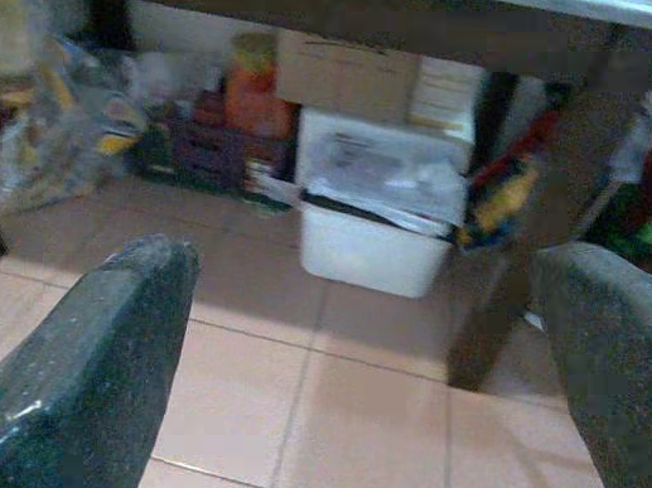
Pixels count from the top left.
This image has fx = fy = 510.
<question>camera-to-spot at pixel (276, 180) minus camera-to-spot at pixel (71, 90)? A rough figure will do.</question>
<answer>Approx. 196 millimetres</answer>
<question>What is the depth value of the spot at pixel (80, 138)? A rough figure will do.</question>
<answer>Approx. 1108 millimetres</answer>
<question>I'd like to know the distance between the spot at pixel (511, 207) and the spot at pixel (211, 318). A rough figure will do.</question>
<answer>Approx. 653 millimetres</answer>
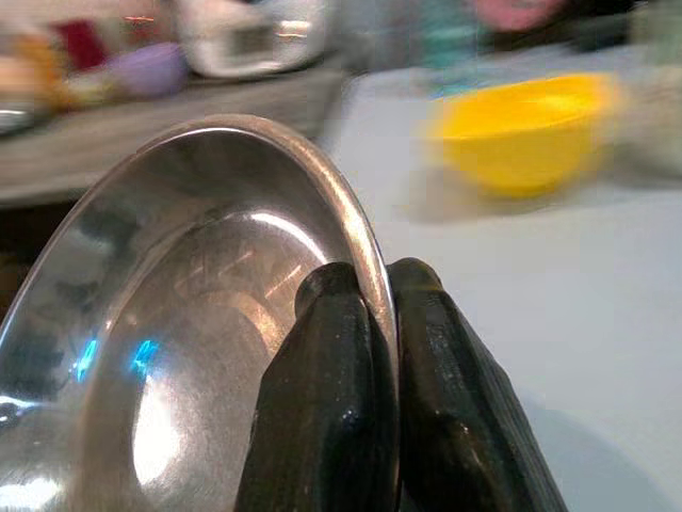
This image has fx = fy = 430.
<question>camera-to-spot at pixel (166, 90) minus camera-to-spot at pixel (118, 482)? A rough figure will do.</question>
<answer>Approx. 691 millimetres</answer>
<question>What is the depth value of the spot at pixel (96, 449)? A rough figure will do.</question>
<answer>Approx. 157 millimetres</answer>
<question>I'd like to know the distance between the spot at pixel (81, 413) and the spot at pixel (166, 90). A rough figure will do.</question>
<answer>Approx. 812 millimetres</answer>
